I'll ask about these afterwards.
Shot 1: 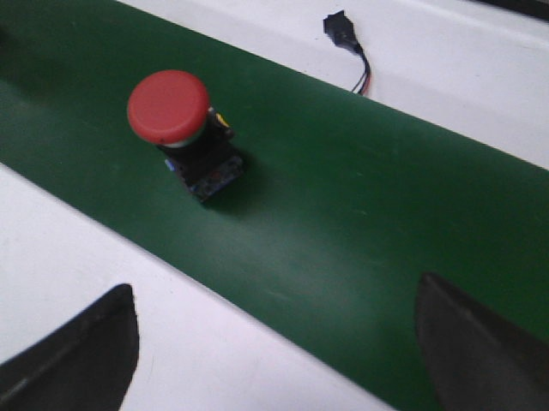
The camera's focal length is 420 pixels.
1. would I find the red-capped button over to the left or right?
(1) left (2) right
1
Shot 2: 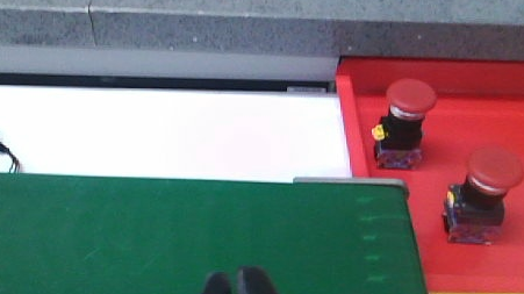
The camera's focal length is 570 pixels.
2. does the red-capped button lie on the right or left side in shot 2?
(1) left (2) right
2
